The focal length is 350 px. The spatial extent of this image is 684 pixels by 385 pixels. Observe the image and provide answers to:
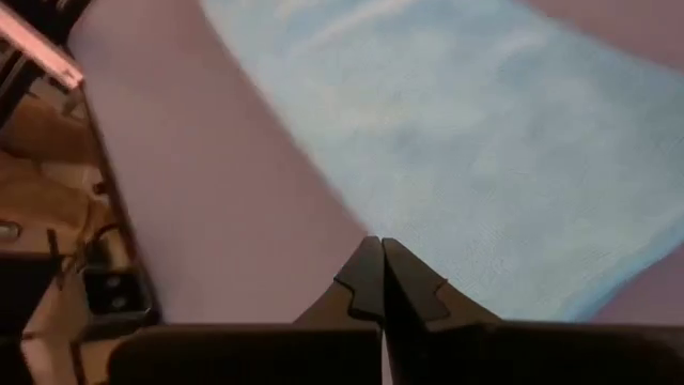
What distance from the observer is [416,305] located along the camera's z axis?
65mm

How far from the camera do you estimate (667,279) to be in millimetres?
160

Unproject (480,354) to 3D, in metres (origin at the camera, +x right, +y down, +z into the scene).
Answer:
(0.016, 0.019, 0.041)

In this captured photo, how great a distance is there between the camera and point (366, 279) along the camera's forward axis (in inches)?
2.94

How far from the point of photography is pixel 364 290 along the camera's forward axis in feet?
0.230

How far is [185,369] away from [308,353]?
13mm

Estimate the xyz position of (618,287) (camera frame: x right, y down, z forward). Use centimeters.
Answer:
(13.4, 4.5, 16.8)

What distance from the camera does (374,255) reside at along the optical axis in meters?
0.089

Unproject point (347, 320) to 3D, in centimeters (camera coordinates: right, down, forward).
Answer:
(0.1, 2.1, 5.9)

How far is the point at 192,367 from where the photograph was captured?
0.114ft

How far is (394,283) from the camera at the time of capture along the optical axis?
0.256ft

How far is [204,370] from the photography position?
1.37 inches

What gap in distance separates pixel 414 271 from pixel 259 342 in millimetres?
52

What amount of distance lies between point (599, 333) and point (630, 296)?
0.578 feet

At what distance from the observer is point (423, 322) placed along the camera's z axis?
0.060 meters
